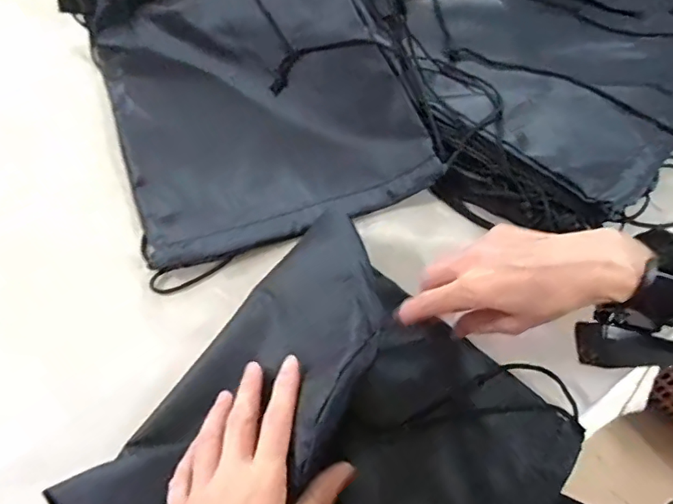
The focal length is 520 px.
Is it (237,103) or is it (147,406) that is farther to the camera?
(237,103)

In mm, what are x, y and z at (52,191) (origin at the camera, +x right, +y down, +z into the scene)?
(-255, -58, 528)

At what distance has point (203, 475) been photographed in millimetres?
353

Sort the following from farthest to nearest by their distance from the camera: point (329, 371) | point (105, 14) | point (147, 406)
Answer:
point (105, 14) → point (147, 406) → point (329, 371)

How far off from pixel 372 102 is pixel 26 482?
40.6 cm

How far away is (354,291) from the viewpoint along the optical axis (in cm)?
39.6

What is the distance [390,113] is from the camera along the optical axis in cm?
50.7

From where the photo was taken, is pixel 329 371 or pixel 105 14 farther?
pixel 105 14

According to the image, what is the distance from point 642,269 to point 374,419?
221 mm

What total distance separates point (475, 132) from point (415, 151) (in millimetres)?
64

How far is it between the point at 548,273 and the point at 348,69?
0.32m

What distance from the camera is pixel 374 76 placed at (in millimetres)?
517

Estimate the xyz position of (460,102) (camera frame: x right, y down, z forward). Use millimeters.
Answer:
(130, -156, 519)

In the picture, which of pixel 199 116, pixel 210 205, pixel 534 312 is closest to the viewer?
pixel 534 312

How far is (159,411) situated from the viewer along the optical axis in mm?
404

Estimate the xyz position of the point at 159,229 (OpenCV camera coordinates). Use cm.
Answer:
(-14.8, -2.1, 48.4)

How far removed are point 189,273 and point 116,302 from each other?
0.06 meters

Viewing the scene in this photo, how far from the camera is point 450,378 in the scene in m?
0.40

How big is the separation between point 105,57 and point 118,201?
0.20 meters

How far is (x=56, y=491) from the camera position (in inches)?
13.69

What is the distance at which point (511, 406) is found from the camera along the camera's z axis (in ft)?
1.27

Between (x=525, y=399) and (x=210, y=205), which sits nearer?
(x=525, y=399)

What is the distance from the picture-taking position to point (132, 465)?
368 mm
